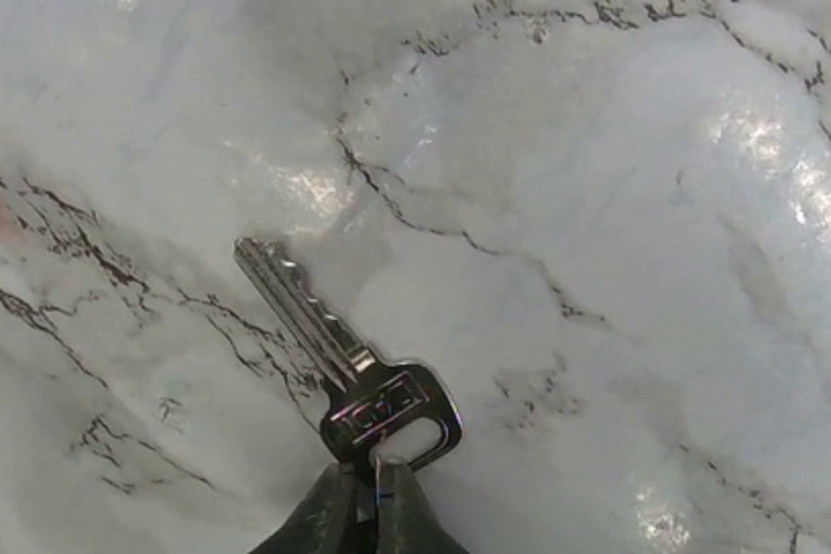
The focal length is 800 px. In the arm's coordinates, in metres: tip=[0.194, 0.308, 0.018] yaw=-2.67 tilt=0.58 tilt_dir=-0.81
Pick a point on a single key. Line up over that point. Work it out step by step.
Single key: at (351, 369)
Going straight down, the gripper lands at: (374, 470)
Gap right in the picture ≈ -0.003 m
Gap up in the picture ≈ 0.021 m
Picture right, in the arm's axes = (cos(yaw), sin(yaw)) = (cos(-2.67), sin(-2.67)) = (-0.891, -0.454)
Picture up, in the arm's axes = (-sin(yaw), cos(yaw)) = (0.454, -0.891)
Move = gap right * picture right + gap up * picture up = -0.003 * (-0.891, -0.454) + 0.021 * (0.454, -0.891) = (0.012, -0.017) m
Goal = tip + move = (0.194, 0.308) + (0.012, -0.017) = (0.206, 0.291) m
Length of the move = sqrt(0.012^2 + (-0.017)^2) = 0.021 m
Lined up to begin with (within 0.02 m)? 0.021 >= 0.02, so no
